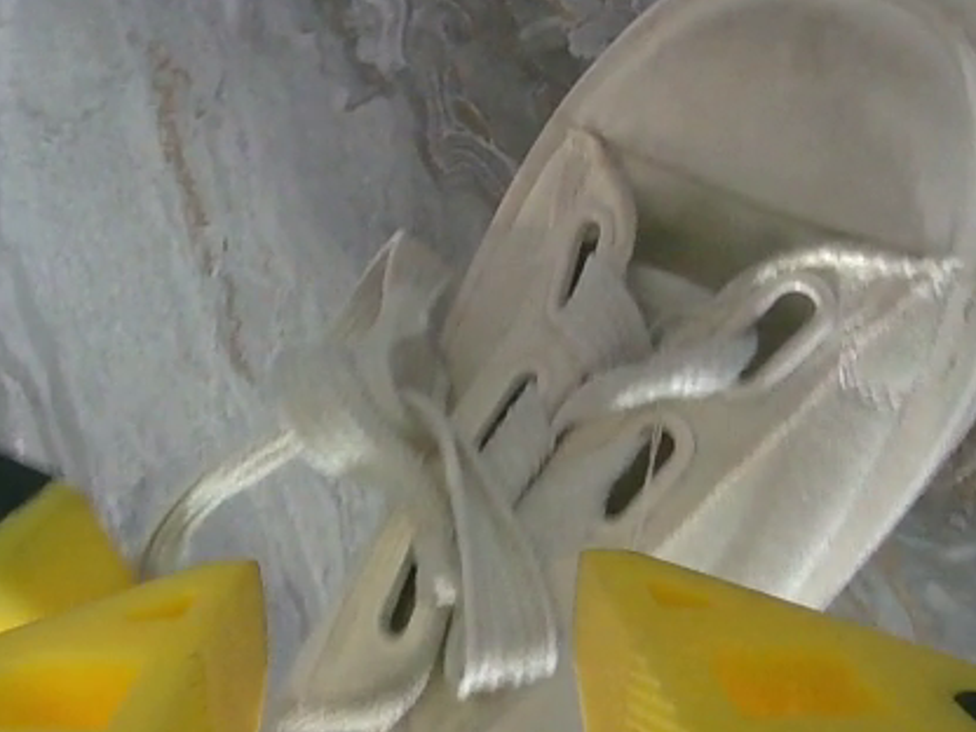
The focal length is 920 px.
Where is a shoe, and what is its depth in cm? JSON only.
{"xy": [749, 292], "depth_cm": 14.5}
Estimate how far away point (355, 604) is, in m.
0.158
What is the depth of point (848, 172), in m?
0.141
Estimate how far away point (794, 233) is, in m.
0.145
